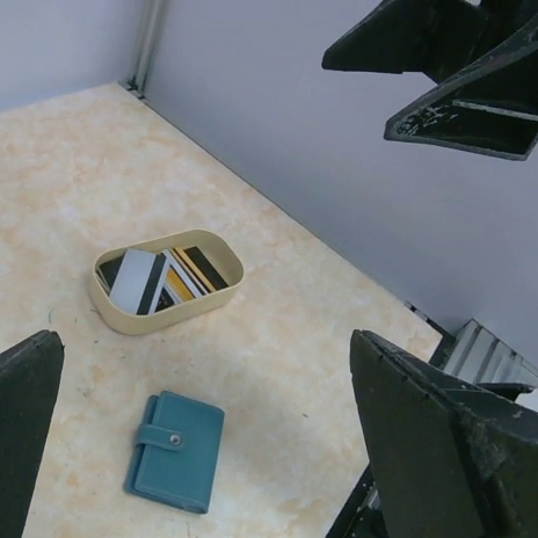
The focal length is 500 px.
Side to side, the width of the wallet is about 3.2 inches.
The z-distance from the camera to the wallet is 19.3 inches.
